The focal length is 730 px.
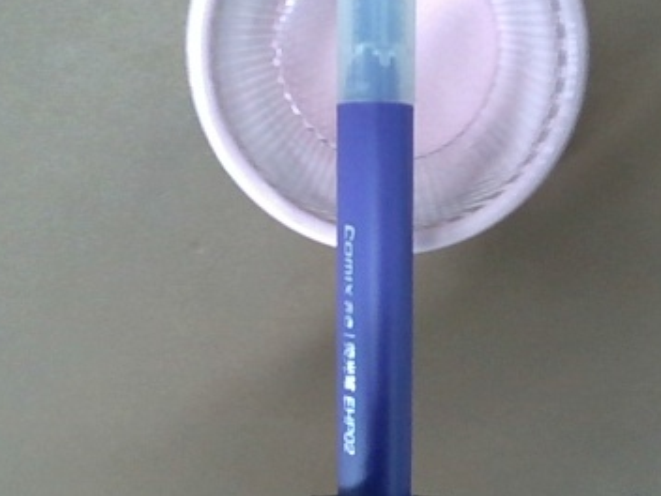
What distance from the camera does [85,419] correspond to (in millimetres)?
311

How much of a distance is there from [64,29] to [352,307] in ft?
0.587

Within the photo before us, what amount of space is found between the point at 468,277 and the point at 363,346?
149 millimetres

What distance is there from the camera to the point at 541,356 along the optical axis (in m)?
0.290

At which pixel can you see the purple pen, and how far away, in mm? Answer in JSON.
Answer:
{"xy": [372, 354], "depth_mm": 140}

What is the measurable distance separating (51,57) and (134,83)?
0.096 ft

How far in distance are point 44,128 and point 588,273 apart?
21.1cm

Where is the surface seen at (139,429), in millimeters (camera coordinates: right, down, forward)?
(-78, 76, 311)

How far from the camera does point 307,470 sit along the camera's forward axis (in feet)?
1.026

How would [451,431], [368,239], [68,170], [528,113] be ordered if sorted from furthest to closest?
1. [451,431]
2. [68,170]
3. [528,113]
4. [368,239]

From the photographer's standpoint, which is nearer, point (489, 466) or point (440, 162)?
point (440, 162)

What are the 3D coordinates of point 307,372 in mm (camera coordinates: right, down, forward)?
(-9, 51, 299)

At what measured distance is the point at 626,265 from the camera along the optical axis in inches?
10.87

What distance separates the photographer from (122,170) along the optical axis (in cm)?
27.9

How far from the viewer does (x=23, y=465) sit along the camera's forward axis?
1.049ft

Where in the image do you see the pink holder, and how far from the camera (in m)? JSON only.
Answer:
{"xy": [536, 156], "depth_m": 0.172}

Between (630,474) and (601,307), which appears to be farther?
(630,474)

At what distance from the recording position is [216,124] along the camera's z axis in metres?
0.175

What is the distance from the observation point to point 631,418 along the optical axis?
296mm
